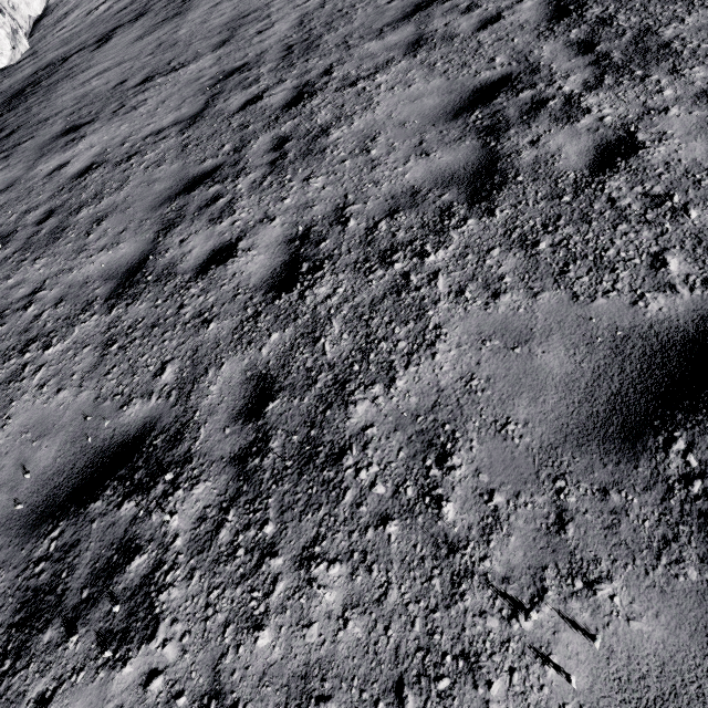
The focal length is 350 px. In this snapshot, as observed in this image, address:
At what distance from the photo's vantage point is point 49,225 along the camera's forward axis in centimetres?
561

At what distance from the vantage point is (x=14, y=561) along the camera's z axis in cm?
257

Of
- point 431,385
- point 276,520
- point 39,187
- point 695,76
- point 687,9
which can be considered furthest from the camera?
point 39,187

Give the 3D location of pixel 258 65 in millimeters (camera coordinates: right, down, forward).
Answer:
(-1969, -5931, 7285)

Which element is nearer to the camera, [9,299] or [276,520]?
[276,520]

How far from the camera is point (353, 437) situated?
2.43 metres

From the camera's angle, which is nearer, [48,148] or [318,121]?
[318,121]

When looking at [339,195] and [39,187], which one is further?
[39,187]

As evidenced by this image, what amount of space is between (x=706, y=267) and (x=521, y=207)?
1.40 metres

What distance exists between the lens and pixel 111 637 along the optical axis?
2.14 metres

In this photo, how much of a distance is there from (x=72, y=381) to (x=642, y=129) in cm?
602

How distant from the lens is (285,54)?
7.23 meters

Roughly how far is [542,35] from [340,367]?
5717 mm

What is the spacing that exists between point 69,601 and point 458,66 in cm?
716

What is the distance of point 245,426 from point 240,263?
1.93m

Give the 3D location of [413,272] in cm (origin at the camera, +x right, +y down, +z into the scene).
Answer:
(52, -72, 312)

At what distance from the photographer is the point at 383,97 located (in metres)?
5.10

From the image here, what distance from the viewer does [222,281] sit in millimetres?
3727

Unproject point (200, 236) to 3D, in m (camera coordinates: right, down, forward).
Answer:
(-1.87, -1.44, 4.32)

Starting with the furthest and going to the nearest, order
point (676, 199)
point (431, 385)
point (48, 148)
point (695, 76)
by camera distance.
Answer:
point (48, 148) → point (695, 76) → point (676, 199) → point (431, 385)

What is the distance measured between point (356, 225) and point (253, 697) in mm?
3658

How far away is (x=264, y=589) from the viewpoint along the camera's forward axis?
2.07m

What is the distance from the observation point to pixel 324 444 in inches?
96.7
